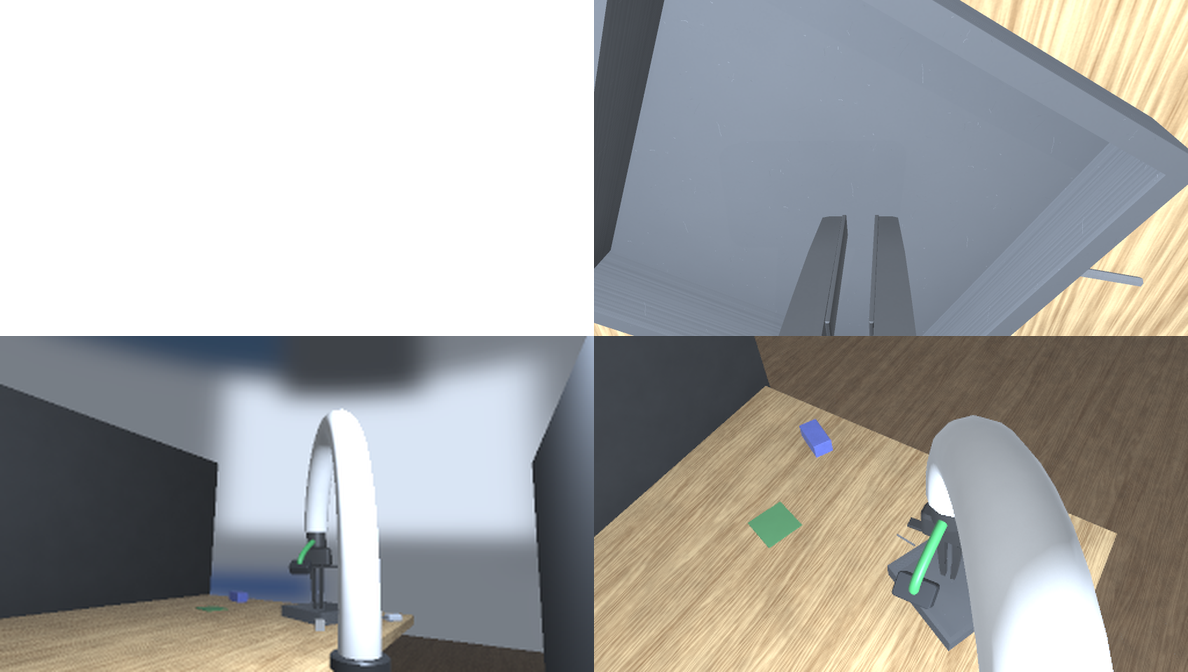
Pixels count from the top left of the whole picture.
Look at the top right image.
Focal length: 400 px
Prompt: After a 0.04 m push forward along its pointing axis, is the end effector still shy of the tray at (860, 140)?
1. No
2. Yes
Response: 1. No

